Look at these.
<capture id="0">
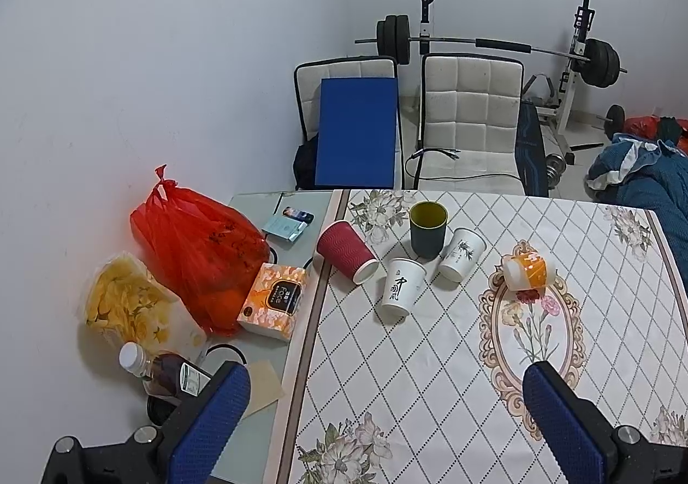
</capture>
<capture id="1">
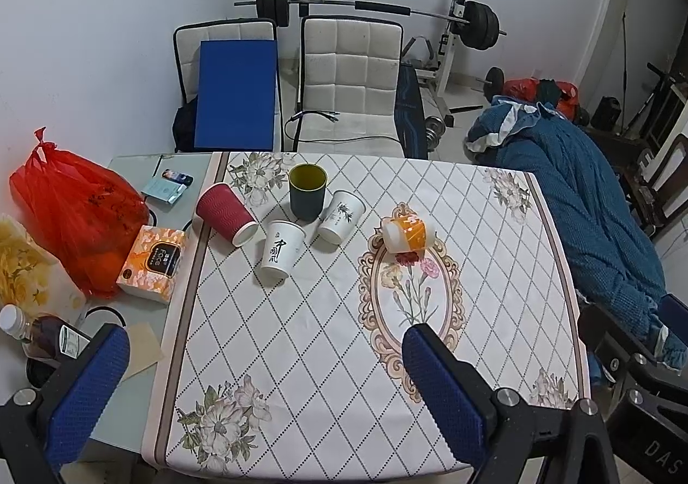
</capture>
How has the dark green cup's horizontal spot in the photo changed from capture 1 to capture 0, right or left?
right
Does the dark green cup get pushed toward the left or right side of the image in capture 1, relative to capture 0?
left
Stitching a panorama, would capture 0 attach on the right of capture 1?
no
